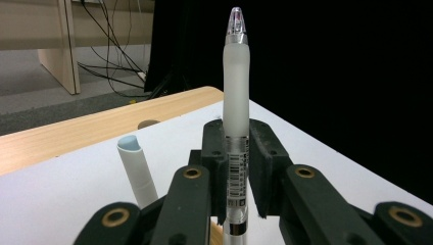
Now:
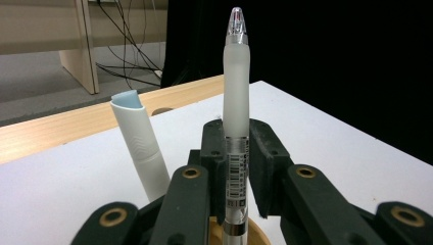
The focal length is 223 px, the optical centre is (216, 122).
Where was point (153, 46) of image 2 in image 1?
[138, 48]
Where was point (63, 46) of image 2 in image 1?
[43, 45]
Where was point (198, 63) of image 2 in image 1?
[182, 69]
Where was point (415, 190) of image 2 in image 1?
[364, 198]
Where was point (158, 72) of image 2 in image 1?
[142, 75]
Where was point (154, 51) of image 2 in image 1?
[138, 53]
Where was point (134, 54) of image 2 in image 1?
[117, 55]
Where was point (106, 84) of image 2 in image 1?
[88, 84]
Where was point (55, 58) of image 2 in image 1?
[33, 55]
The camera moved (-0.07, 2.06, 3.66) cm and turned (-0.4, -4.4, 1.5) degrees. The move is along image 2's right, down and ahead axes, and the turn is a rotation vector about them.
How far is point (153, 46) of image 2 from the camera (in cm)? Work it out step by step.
Match in image 1: (138, 48)
Lens distortion: small
Corrected for the turn = (138, 48) rotated by (0.4, 4.4, -1.5) degrees = (155, 50)
Disparity in y = 50 - 46 = 4 px, too small to triangulate
Depth ≈ 190.9 cm
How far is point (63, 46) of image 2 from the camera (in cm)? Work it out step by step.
Match in image 1: (43, 45)
Lens distortion: small
Corrected for the turn = (43, 45) rotated by (0.4, 4.4, -1.5) degrees = (67, 52)
Disparity in y = 52 - 46 = 6 px, too small to triangulate
Depth ≈ 136.7 cm
